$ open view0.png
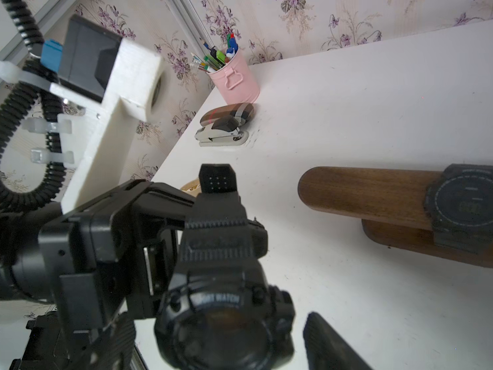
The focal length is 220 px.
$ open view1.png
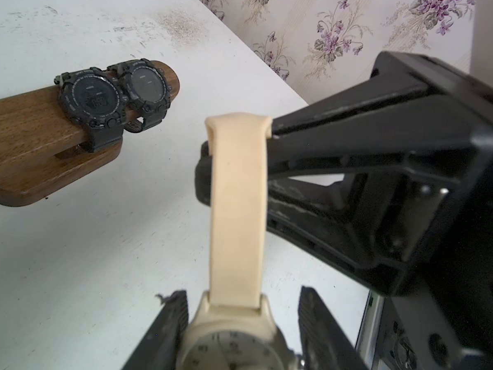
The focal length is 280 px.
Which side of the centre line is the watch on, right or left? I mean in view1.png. Left.
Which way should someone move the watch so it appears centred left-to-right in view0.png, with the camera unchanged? Left.
